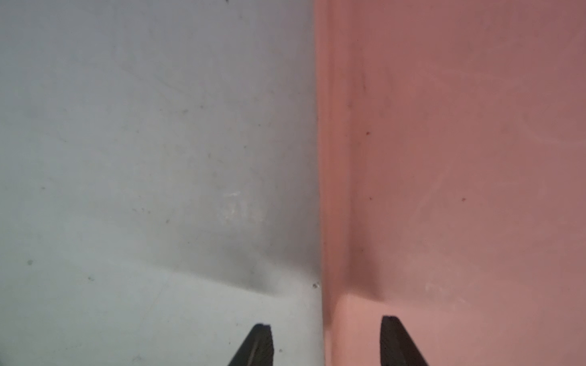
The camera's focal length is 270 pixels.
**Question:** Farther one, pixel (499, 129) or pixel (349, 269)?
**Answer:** pixel (349, 269)

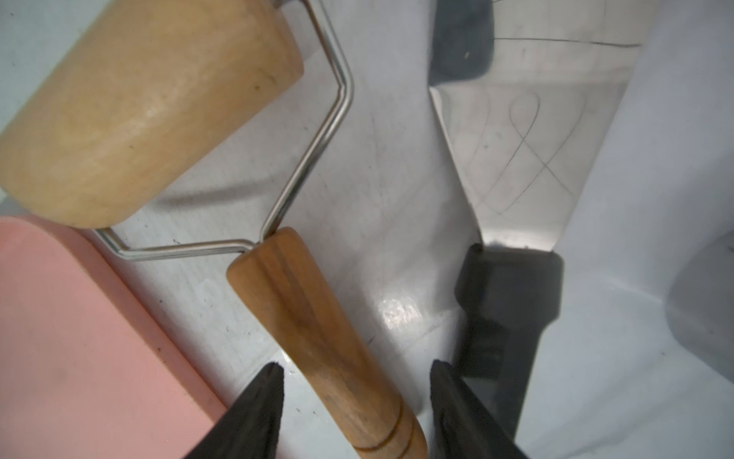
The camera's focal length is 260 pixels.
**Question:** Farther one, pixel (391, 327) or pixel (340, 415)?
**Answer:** pixel (391, 327)

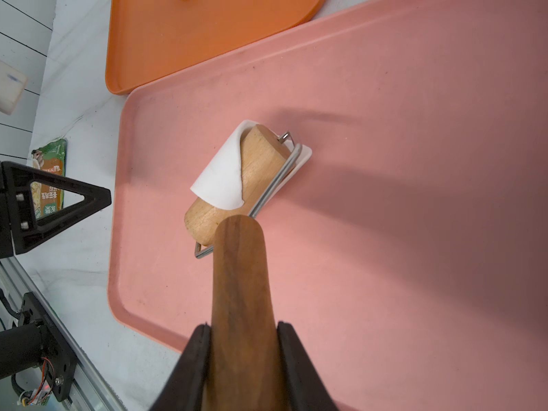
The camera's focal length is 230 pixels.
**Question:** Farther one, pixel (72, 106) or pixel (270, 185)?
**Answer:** pixel (72, 106)

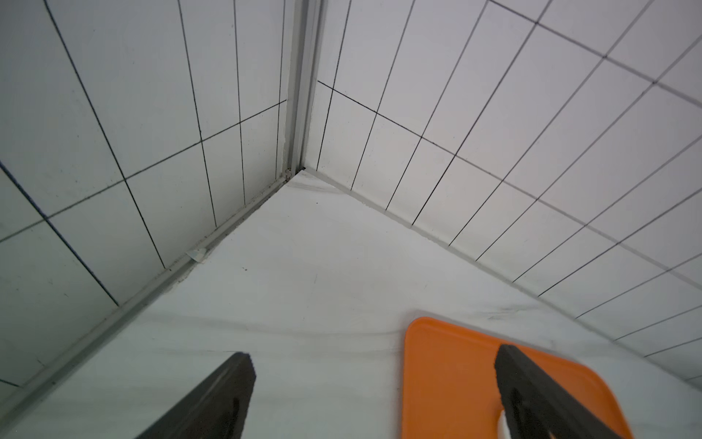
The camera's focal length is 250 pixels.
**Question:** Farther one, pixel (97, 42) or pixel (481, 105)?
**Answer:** pixel (481, 105)

